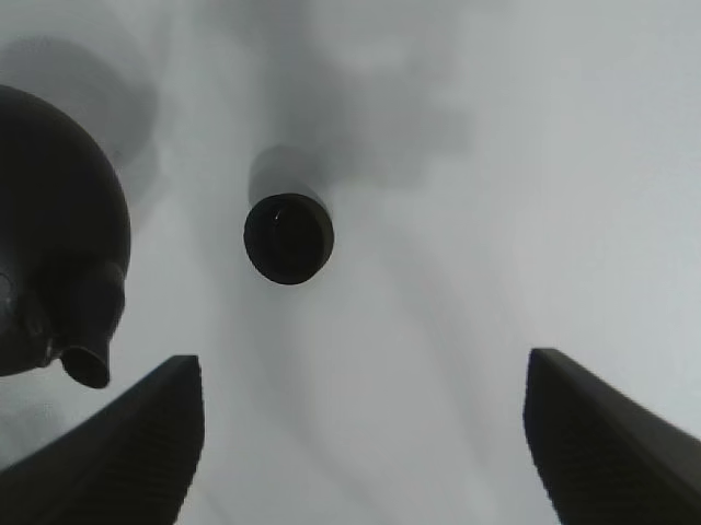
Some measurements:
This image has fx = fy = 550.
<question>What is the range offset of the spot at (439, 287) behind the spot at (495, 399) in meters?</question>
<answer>0.200 m</answer>
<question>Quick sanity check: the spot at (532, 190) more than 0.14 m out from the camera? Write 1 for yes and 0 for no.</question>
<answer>1</answer>
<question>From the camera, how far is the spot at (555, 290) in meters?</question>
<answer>0.283 m</answer>
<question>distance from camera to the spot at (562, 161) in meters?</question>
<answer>0.270 m</answer>
